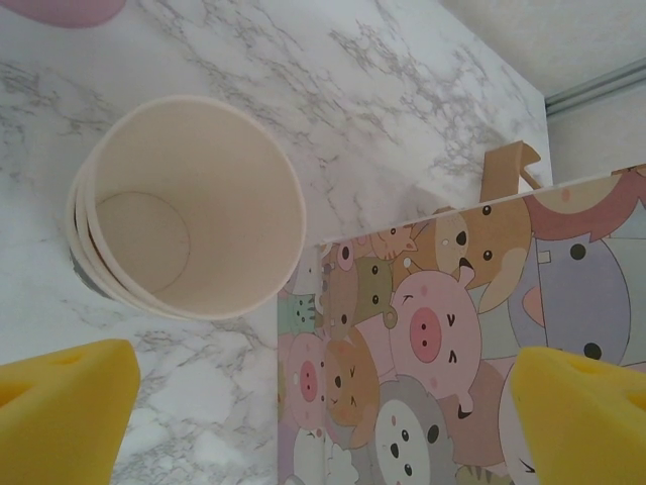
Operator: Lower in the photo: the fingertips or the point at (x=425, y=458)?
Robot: The point at (x=425, y=458).
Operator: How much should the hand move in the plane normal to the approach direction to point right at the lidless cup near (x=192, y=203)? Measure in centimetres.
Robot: Left by 8.1 cm and down by 2.4 cm.
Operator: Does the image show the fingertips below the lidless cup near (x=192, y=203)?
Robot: Yes.
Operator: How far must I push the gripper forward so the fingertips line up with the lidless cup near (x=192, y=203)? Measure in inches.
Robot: 5.7 in.
